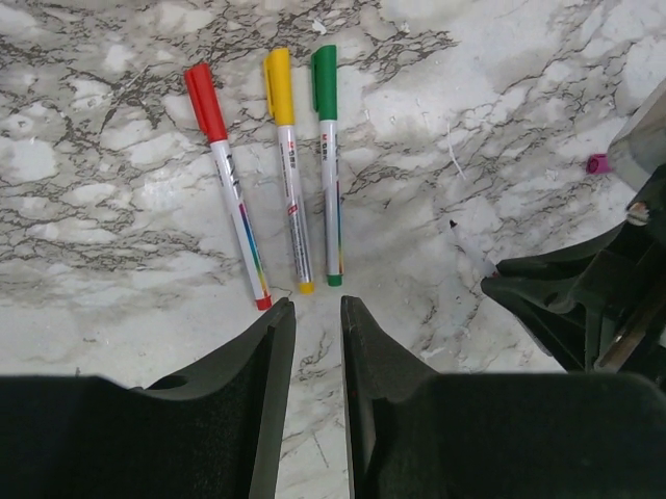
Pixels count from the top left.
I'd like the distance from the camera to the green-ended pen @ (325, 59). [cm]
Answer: 23.1 cm.
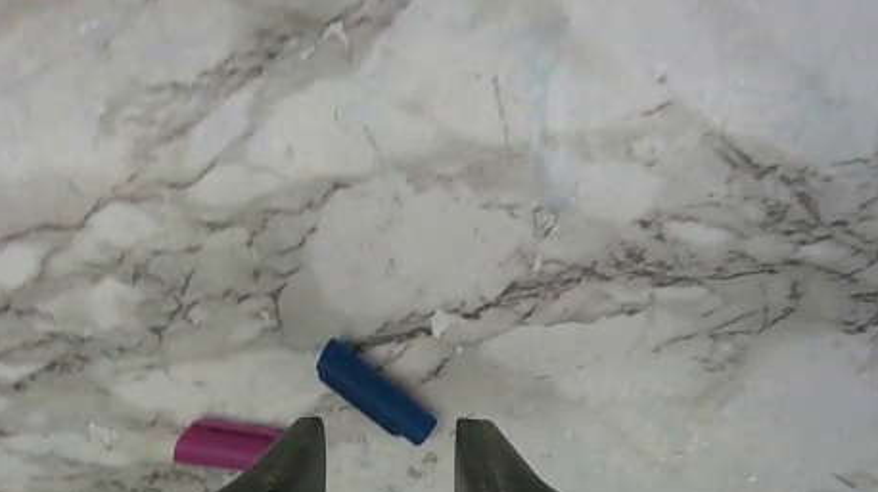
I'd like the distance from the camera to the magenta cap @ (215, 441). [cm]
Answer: 24.1 cm.
